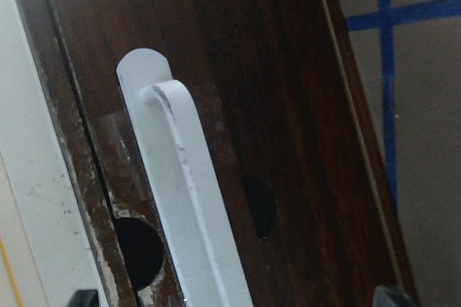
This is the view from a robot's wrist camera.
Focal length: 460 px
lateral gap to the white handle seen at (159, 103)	Left: 1.4 inches
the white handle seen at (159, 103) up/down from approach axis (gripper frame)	Up: 2.4 inches
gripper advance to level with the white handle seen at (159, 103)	3.0 inches
